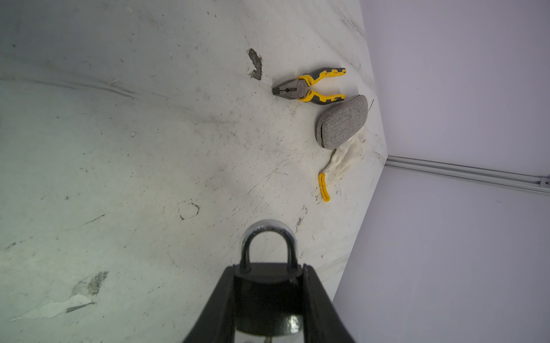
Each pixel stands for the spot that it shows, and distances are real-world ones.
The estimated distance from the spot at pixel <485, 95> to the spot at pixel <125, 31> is 0.618 m.
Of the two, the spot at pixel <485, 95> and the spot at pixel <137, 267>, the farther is the spot at pixel <485, 95>.
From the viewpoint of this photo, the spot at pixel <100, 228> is 0.152 m away.
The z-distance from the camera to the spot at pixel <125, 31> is 0.141 m.
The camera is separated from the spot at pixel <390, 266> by 0.585 m.
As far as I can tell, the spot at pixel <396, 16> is 0.371 m from the camera.
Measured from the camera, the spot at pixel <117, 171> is 0.153 m away.
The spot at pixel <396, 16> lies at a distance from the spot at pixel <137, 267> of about 0.547 m.
